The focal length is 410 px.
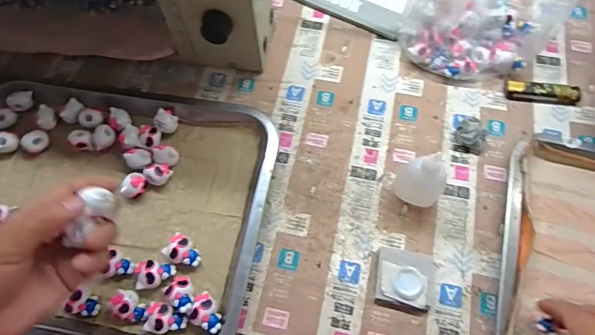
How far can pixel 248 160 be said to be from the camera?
1.420ft

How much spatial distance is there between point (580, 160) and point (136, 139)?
0.46 meters

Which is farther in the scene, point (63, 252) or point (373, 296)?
point (373, 296)

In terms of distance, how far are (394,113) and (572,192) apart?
19.3cm

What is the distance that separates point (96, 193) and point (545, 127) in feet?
1.48

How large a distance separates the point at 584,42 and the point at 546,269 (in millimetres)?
290

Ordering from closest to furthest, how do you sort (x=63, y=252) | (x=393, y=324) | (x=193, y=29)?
(x=63, y=252), (x=393, y=324), (x=193, y=29)

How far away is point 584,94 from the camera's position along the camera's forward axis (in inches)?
18.48

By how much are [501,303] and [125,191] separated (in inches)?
14.35

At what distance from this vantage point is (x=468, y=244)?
0.40m

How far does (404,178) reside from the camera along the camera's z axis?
0.40m

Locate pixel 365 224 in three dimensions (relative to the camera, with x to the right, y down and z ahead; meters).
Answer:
(0.068, 0.056, 0.410)

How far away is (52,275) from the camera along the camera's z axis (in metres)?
0.30

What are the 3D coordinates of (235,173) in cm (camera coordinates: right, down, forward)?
(-6.6, 0.6, 43.0)

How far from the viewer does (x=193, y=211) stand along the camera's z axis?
413 millimetres

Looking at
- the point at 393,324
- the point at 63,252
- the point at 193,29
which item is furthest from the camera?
the point at 193,29

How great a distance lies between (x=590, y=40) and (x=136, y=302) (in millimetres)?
583

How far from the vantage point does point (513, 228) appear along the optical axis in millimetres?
386

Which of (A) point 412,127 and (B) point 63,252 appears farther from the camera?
(A) point 412,127

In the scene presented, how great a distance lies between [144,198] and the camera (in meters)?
0.42

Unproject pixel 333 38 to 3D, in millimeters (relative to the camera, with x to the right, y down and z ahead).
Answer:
(45, -159, 506)

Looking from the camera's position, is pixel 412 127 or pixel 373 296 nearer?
pixel 373 296

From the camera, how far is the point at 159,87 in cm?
48.1
